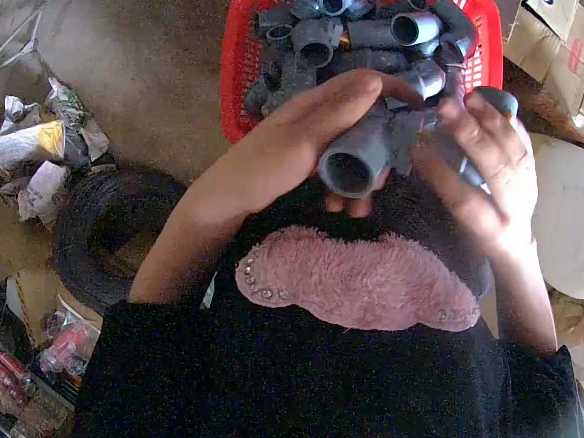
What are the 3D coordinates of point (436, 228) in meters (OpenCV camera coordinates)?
(0.127, 0.006, 0.260)

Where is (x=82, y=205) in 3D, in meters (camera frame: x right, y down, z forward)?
(-0.711, -0.067, 0.910)

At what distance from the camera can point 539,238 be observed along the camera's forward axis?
0.531m

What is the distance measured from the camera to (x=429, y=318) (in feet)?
0.597

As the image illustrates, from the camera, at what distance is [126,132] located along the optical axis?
1.042 meters

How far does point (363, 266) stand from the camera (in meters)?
0.197

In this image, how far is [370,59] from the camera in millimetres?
282

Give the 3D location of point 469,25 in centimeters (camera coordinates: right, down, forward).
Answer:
(17.4, -20.2, 23.9)

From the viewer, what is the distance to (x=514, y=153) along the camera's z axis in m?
0.142

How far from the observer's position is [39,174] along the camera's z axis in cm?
78.3

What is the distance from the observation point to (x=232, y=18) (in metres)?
0.291

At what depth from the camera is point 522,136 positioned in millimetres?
147
